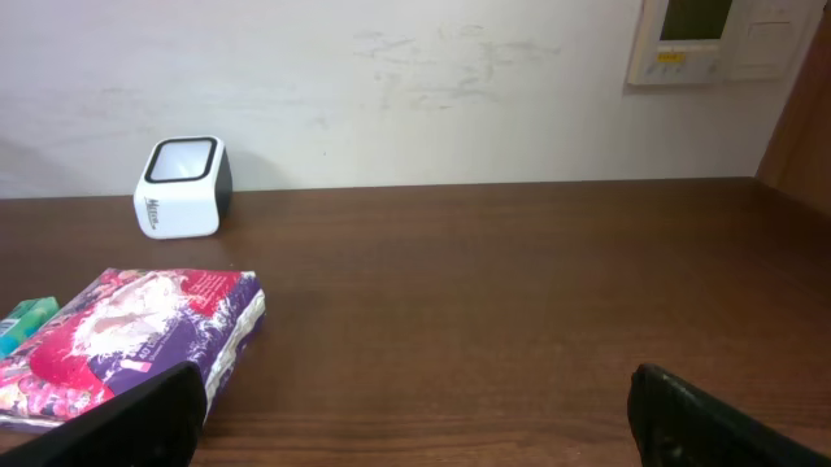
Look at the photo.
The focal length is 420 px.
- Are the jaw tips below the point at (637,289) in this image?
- yes
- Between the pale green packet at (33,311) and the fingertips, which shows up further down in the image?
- the fingertips
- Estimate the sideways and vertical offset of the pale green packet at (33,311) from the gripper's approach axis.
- 276 millimetres to the left, then 107 millimetres down
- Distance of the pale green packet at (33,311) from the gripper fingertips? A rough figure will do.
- around 345 millimetres
